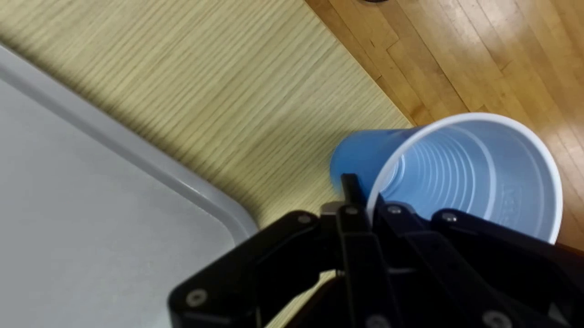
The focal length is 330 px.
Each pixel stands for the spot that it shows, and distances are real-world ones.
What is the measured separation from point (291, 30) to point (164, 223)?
0.547 feet

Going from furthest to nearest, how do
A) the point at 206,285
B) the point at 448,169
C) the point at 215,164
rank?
the point at 215,164, the point at 448,169, the point at 206,285

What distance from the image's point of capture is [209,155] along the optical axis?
0.24 metres

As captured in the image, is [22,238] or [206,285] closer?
[206,285]

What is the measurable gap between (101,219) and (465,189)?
0.779ft

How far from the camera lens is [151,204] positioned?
23.3cm

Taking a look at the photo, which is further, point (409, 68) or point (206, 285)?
point (409, 68)

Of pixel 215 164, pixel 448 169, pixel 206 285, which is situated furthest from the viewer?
pixel 215 164

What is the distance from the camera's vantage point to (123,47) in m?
0.22

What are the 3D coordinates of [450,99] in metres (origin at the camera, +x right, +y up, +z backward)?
(0.510, 0.198, -1.093)

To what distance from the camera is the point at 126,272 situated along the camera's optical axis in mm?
234

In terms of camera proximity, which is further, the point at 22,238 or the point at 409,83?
the point at 409,83

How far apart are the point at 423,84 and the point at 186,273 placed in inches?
39.84

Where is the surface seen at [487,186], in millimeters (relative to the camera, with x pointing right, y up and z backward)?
(108, -15, -187)

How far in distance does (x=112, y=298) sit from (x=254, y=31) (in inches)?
8.41

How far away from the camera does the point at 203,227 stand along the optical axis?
0.24 metres

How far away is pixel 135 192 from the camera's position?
0.23m

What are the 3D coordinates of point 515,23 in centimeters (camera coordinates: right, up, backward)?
(73.7, 45.6, -111.3)

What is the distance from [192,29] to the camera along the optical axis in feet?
0.75

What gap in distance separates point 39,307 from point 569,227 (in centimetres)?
160.0

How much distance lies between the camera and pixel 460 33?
1.08m

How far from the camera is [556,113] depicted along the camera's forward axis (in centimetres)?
119.1

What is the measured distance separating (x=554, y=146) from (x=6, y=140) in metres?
1.50
